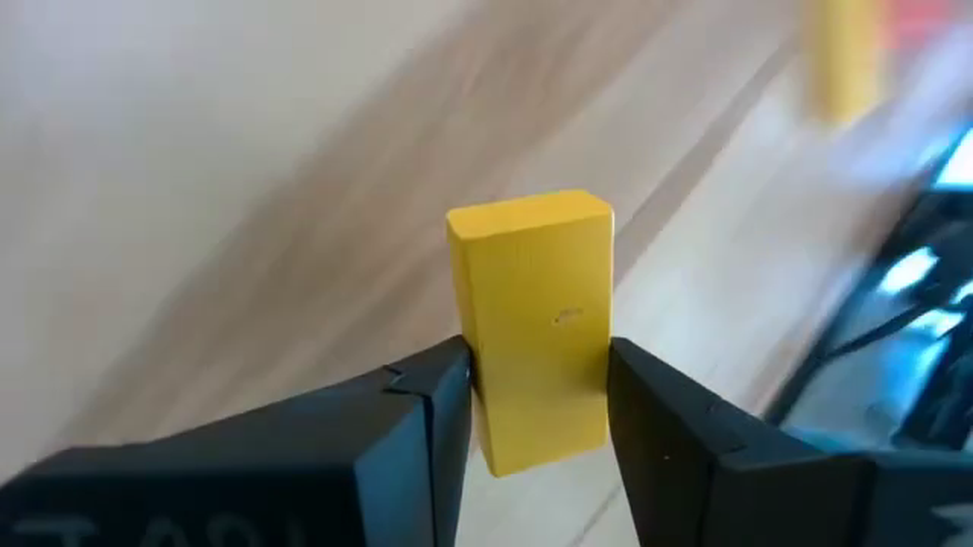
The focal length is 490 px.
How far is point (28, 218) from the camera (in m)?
0.103
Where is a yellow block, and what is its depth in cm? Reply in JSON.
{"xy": [528, 242], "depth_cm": 8.5}
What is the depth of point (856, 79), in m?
0.218
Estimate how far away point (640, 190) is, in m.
0.186
